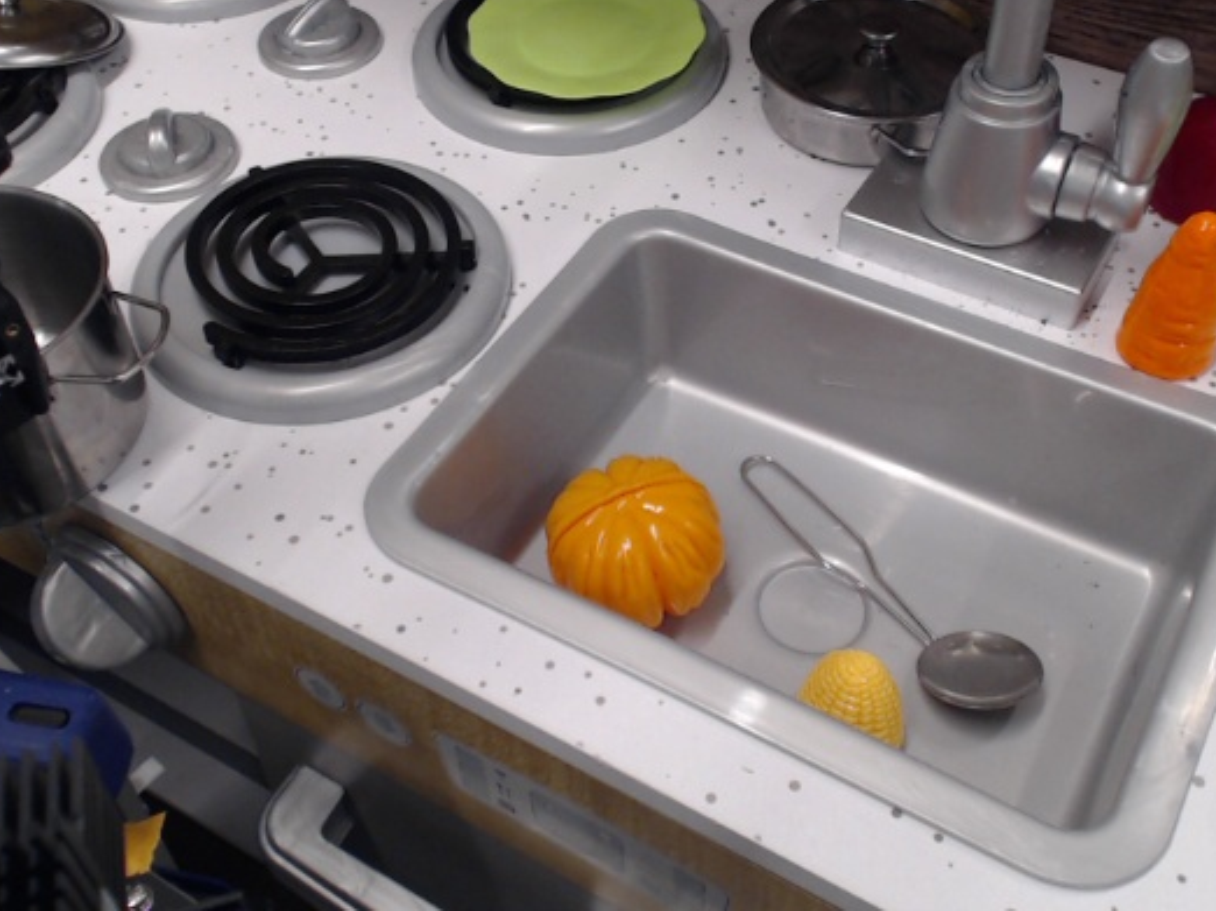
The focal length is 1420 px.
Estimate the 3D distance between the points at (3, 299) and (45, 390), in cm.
3.6
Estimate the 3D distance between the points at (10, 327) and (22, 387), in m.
0.031
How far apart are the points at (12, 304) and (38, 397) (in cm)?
3.7
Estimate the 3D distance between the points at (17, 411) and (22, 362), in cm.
2.6
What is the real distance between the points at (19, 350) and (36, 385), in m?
0.017
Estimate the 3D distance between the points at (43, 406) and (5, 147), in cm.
6.7
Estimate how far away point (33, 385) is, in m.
0.357
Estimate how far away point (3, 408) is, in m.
0.360
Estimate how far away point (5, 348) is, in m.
0.327
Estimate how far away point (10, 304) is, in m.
0.332
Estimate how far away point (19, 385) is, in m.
0.361
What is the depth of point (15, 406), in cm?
36.3
